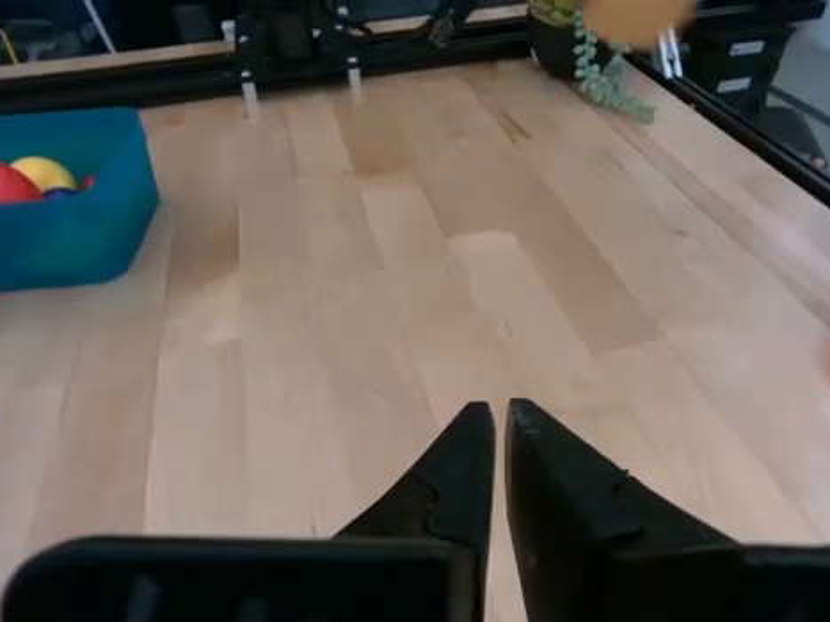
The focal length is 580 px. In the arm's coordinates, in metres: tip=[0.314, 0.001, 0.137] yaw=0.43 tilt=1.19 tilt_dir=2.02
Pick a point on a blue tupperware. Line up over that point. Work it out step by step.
Blue tupperware: at (16, 240)
Where the gripper would land: below the picture
Offset right in the picture: about -0.273 m
Offset up in the picture: about 0.218 m
Picture right, in the arm's axes = (cos(yaw), sin(yaw)) = (cos(0.43), sin(0.43)) = (0.909, 0.417)
Picture up, in the arm's axes = (-sin(yaw), cos(yaw)) = (-0.417, 0.909)
Move = offset right * picture right + offset up * picture up = -0.273 * (0.909, 0.417) + 0.218 * (-0.417, 0.909) = (-0.339, 0.084) m
Target = tip + move = (0.314, 0.001) + (-0.339, 0.084) = (-0.025, 0.085) m
Distance to move = sqrt((-0.339)^2 + 0.084^2) = 0.349 m
Lined up before moving (within 0.02 m)? 0.349 >= 0.02, so no
